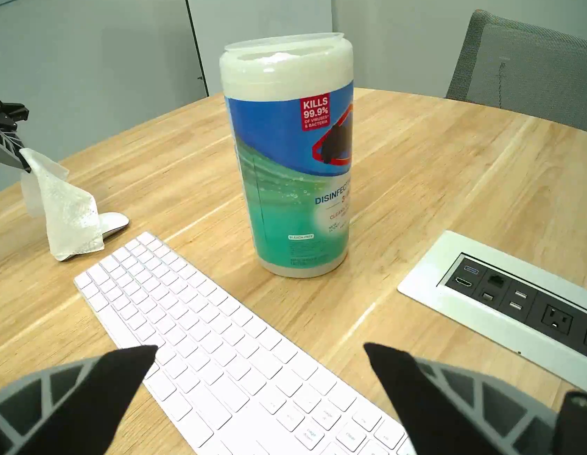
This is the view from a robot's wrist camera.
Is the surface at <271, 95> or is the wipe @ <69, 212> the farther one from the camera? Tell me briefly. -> The wipe @ <69, 212> lies farther out.
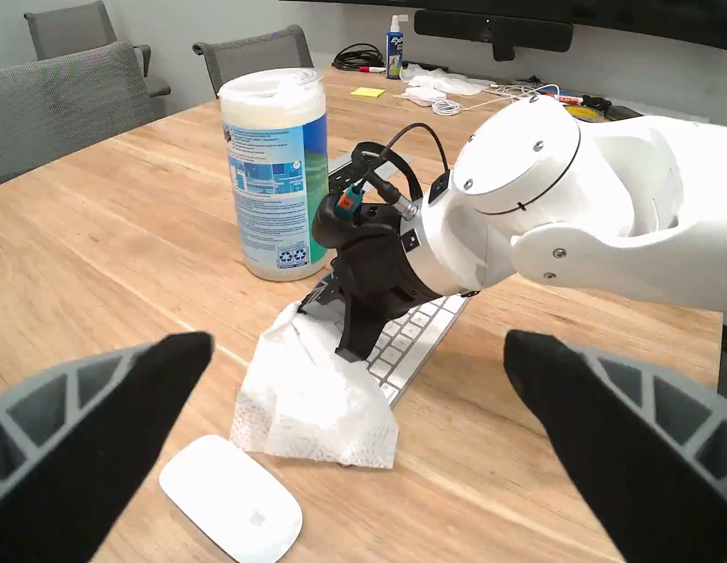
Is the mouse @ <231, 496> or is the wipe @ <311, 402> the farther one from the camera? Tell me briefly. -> The wipe lies farther out.
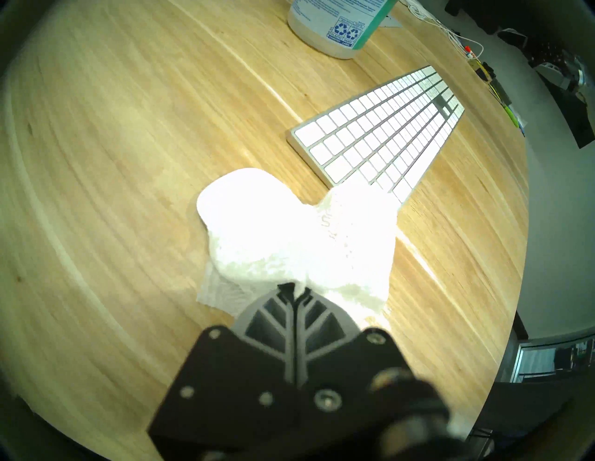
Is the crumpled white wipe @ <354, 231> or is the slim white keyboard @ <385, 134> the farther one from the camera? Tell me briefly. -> The slim white keyboard lies farther out.
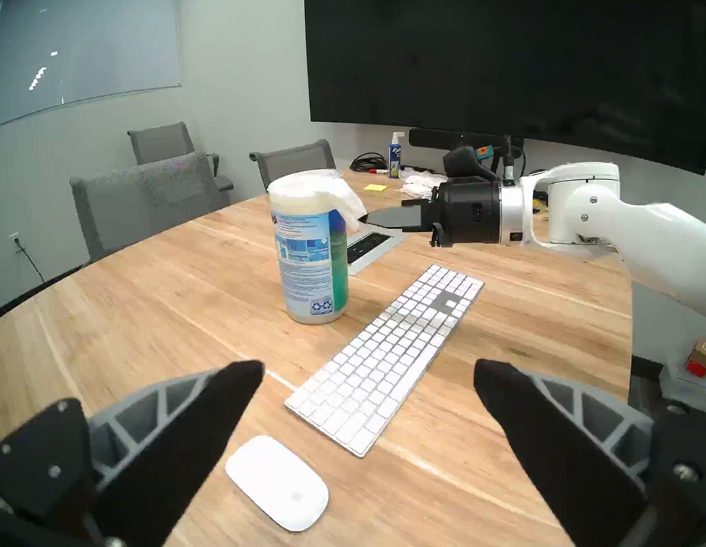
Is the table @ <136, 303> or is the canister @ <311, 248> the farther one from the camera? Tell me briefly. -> The table lies farther out.
